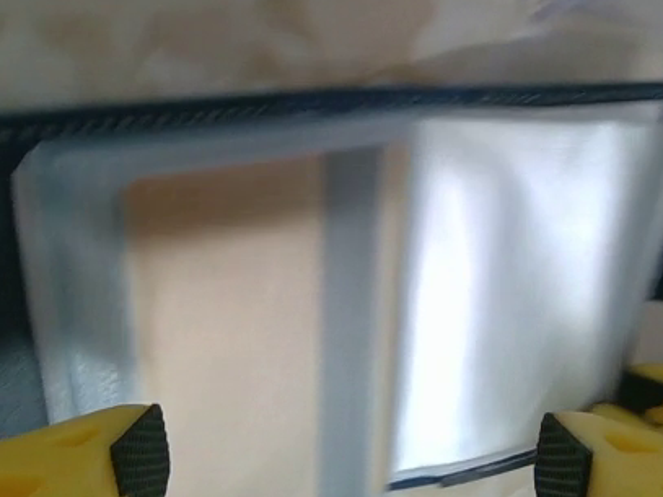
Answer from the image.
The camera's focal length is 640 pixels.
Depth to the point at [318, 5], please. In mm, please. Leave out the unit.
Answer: 117
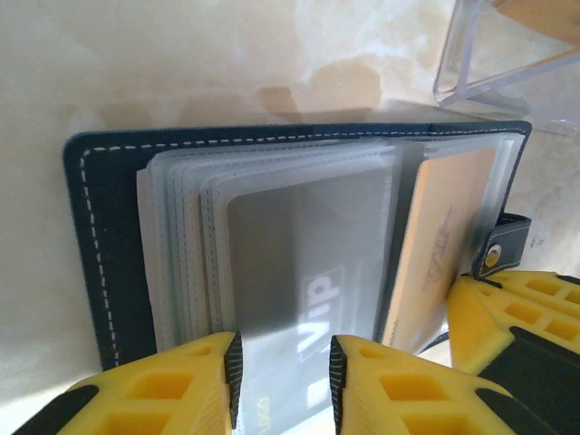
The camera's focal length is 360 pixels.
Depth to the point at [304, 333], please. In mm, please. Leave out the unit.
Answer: 103
